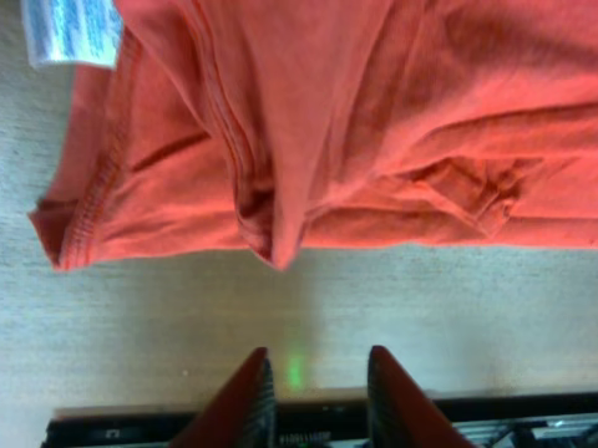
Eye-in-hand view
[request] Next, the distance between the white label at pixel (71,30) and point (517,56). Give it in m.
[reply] 0.146 metres
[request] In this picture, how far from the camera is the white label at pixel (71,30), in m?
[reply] 0.127 metres
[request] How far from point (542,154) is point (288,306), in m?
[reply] 0.162 metres
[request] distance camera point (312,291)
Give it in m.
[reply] 0.246 metres
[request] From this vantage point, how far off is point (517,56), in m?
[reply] 0.136 metres
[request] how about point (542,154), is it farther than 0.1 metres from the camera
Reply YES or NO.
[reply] YES
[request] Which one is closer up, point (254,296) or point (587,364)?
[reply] point (254,296)
